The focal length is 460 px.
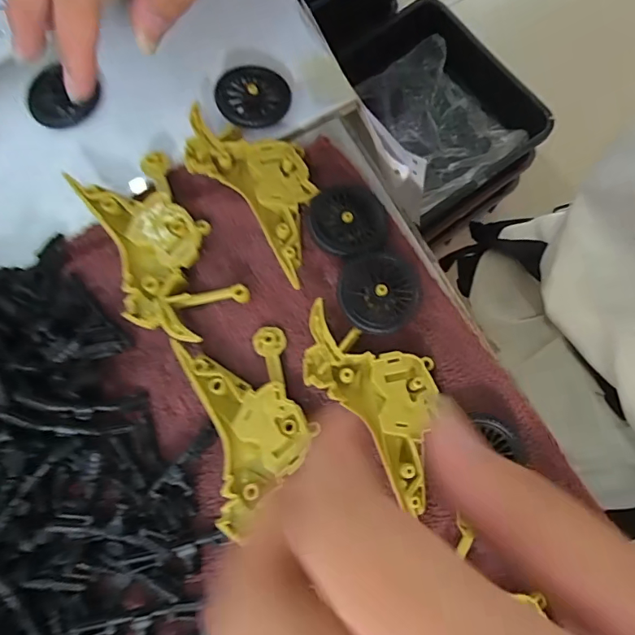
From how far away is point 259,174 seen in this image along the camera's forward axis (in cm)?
23.1

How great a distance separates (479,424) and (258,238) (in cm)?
13.5

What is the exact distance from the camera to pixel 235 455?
7.84 inches

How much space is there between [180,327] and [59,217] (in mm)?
98

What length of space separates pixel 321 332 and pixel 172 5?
15.4 centimetres

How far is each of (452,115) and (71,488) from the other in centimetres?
91.0

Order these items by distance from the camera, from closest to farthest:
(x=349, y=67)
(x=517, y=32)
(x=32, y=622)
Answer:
(x=32, y=622) → (x=517, y=32) → (x=349, y=67)

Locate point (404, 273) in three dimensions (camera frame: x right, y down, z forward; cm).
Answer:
(4.0, -2.0, 21.1)

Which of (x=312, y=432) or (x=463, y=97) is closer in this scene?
(x=312, y=432)

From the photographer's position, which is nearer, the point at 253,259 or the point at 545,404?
the point at 253,259

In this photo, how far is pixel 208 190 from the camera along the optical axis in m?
0.24

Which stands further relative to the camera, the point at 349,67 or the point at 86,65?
the point at 349,67

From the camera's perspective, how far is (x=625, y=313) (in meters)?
0.25

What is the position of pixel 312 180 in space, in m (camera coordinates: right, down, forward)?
(-0.002, -0.068, 0.231)

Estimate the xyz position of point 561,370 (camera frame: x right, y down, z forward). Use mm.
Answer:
(159, 34, 291)

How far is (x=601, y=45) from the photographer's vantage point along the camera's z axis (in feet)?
2.59

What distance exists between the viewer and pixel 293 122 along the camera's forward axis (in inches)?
9.73

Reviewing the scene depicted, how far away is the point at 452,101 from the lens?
0.90 meters

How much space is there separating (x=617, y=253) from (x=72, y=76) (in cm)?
28.0

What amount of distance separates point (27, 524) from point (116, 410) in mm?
57

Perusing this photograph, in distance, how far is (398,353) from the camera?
20.2 centimetres

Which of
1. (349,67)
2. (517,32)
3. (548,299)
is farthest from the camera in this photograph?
(349,67)

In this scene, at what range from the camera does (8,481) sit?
19.0 centimetres
